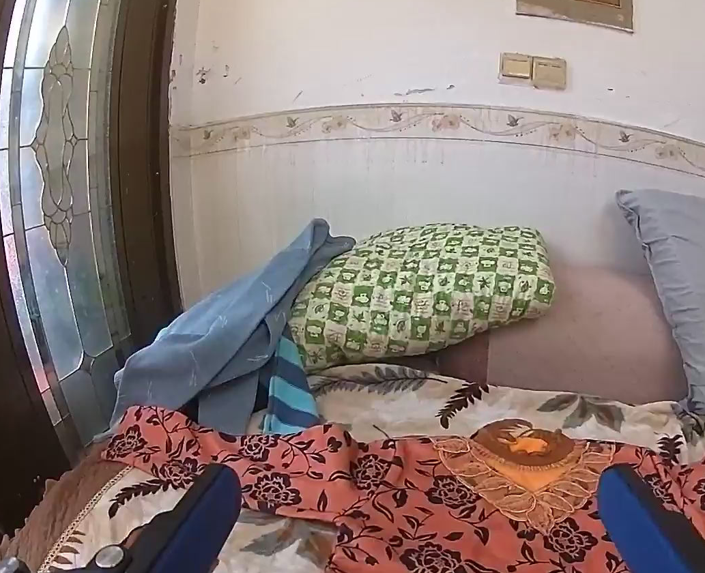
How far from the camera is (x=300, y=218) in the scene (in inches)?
46.65

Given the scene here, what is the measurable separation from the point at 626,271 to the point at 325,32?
40.53 inches

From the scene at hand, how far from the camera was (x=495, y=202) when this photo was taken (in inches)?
39.70

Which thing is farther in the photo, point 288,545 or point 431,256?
point 431,256

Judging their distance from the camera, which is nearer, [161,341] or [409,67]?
[161,341]

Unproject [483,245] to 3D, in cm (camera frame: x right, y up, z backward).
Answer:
(25.8, 8.5, -80.8)

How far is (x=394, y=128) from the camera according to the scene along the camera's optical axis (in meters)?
1.038

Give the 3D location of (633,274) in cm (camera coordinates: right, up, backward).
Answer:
(66.8, 5.0, -84.8)

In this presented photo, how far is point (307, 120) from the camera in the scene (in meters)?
1.098

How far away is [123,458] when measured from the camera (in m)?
0.545

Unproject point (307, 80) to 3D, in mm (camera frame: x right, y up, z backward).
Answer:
(-142, 575, -1071)

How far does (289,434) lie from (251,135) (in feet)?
2.920

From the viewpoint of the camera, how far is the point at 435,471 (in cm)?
52.6

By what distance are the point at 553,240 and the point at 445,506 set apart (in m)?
0.771

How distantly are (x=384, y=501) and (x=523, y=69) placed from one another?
3.312 ft

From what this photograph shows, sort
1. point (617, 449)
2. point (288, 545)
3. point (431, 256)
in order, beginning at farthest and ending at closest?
point (431, 256)
point (617, 449)
point (288, 545)

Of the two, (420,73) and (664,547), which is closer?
(664,547)

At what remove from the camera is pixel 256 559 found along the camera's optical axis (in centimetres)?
38.9

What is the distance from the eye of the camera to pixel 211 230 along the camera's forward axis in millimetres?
1283

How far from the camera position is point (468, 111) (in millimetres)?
971

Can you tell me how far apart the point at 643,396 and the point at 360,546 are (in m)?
0.647

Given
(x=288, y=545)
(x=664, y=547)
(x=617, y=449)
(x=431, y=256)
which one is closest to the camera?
(x=664, y=547)

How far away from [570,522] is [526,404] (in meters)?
0.296
